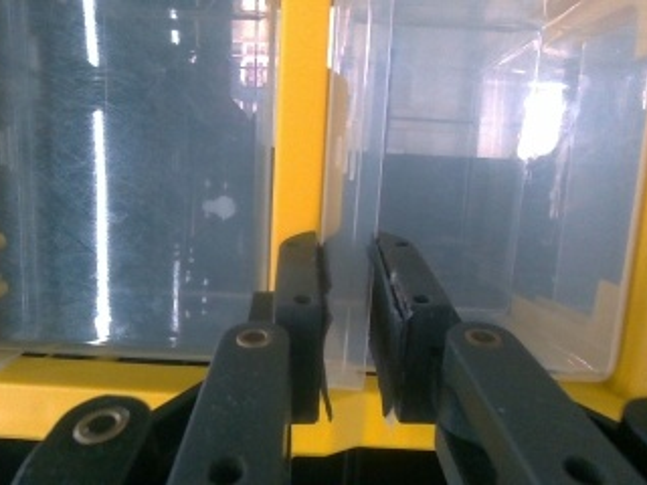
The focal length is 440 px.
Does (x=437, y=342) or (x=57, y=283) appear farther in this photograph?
(x=57, y=283)

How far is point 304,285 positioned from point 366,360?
0.089 ft

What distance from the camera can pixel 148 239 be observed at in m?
0.10

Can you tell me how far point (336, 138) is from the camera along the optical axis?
0.289 feet

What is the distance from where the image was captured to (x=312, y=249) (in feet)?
0.28

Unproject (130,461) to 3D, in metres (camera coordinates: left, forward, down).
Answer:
(0.023, 0.052, 0.027)

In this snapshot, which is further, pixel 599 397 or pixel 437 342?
pixel 599 397

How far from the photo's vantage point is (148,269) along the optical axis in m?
0.10

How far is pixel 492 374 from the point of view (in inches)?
2.49

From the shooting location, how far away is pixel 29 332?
9.5cm

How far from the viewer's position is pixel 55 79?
89mm

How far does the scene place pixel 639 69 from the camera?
0.09 m

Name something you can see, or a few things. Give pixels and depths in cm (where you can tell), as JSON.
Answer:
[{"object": "clear drawer", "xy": [480, 203]}, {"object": "yellow divider", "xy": [302, 122], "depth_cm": 9.4}]

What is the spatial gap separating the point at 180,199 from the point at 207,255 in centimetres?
1.4

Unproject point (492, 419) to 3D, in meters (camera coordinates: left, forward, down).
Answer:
(-0.021, 0.056, 0.022)

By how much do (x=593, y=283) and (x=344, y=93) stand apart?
0.07 m
